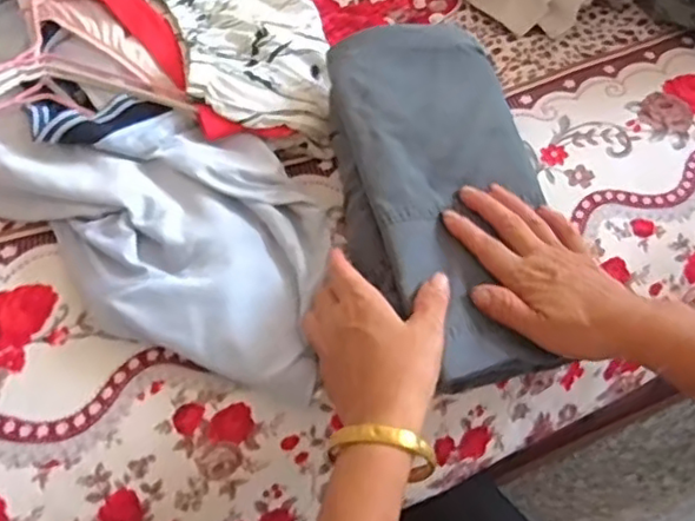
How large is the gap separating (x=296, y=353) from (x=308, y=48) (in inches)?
11.25

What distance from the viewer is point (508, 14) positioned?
67.0 centimetres

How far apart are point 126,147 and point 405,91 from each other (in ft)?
0.72

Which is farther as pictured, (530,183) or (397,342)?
(530,183)

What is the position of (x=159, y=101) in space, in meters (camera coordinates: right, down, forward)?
(-0.152, -0.132, 0.588)

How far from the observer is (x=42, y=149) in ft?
1.85

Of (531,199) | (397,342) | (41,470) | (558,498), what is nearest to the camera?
(397,342)

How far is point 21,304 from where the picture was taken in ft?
1.71

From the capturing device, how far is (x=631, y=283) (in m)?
0.52

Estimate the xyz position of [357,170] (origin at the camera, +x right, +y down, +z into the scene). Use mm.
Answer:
(9, -67, 511)

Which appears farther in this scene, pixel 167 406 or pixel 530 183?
pixel 530 183

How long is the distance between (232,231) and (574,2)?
38.1cm

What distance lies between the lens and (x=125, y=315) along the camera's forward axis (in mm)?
485

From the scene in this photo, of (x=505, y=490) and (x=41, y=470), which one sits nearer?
(x=41, y=470)

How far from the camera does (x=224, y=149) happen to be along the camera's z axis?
555mm

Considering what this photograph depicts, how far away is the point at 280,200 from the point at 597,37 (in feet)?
1.20

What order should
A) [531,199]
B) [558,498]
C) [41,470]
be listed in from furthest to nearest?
[558,498] > [531,199] > [41,470]

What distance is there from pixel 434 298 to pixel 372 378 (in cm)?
7.3

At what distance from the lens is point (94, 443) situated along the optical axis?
0.47 m

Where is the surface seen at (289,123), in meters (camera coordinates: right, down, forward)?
(-0.045, -0.112, 0.568)

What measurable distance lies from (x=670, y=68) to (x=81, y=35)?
1.755ft

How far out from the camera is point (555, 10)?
2.087 feet

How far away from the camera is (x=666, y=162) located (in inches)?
22.06
